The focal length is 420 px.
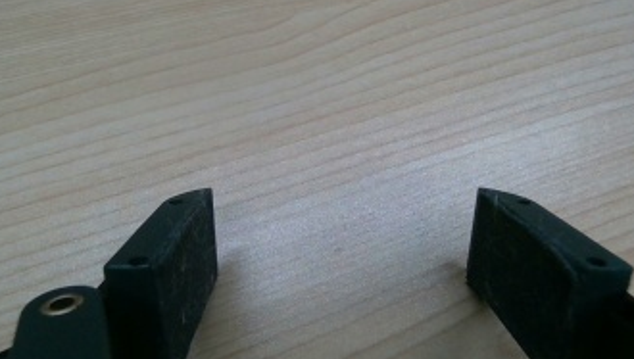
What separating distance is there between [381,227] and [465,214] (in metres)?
0.024

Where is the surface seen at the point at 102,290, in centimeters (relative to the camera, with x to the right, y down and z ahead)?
(-3.7, 1.9, 6.9)

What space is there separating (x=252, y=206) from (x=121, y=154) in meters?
0.046

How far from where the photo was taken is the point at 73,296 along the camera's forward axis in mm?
65

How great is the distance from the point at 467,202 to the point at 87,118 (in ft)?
0.405

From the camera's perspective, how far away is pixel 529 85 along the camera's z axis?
0.474ft

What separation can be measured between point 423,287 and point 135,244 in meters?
0.071

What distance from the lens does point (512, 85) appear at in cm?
14.4

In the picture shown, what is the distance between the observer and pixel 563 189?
0.123 m

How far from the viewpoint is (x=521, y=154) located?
12.9cm

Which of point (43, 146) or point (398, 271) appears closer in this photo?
point (398, 271)

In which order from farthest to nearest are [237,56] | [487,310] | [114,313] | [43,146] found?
1. [237,56]
2. [43,146]
3. [487,310]
4. [114,313]

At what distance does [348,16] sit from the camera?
163mm

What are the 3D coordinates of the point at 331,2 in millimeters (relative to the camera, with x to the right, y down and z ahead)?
(5, -70, 167)

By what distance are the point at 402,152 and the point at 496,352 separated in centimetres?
6.0

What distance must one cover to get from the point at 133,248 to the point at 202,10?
0.409 ft

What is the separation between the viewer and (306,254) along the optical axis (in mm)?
112

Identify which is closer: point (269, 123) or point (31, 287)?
point (31, 287)

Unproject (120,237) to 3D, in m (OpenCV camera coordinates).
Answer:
(-0.055, 0.016, 0.114)

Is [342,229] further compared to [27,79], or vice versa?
[27,79]

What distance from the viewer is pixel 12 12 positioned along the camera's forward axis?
0.164m

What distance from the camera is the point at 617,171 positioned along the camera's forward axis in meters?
0.126

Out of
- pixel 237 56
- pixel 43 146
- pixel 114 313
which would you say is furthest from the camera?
pixel 237 56
